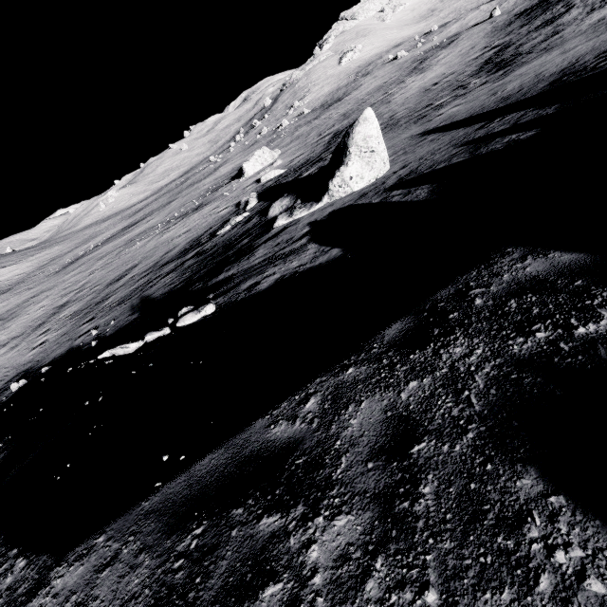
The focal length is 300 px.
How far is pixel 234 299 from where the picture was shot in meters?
9.38

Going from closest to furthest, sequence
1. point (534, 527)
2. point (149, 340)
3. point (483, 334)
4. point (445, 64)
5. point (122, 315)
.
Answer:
point (534, 527) < point (483, 334) < point (149, 340) < point (122, 315) < point (445, 64)

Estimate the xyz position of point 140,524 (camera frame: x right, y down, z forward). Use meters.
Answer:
(-1.42, 1.92, 2.64)

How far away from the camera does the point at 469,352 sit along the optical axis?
301 centimetres

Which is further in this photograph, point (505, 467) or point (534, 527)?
point (505, 467)

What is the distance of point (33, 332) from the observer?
27109 mm

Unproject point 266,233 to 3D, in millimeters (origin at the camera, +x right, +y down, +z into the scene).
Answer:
(-1931, -3686, 16047)

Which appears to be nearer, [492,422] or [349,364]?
[492,422]

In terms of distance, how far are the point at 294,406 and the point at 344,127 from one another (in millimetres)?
41753

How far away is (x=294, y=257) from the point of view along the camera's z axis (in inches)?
413

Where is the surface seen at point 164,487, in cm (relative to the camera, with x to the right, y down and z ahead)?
(-134, 177, 293)

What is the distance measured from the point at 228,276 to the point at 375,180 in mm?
7982

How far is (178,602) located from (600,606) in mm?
2332

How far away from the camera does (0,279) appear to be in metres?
61.2

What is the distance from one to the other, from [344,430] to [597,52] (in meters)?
21.8

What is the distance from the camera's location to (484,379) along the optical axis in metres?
2.66

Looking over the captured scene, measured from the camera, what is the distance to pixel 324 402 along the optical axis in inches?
123

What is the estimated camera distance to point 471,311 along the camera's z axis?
3561mm

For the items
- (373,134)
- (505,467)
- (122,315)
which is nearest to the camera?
(505,467)

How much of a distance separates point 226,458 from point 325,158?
28308 mm

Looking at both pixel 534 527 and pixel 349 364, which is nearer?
pixel 534 527

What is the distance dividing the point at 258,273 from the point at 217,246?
11.1 metres

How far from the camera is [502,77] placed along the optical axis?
20.4 m
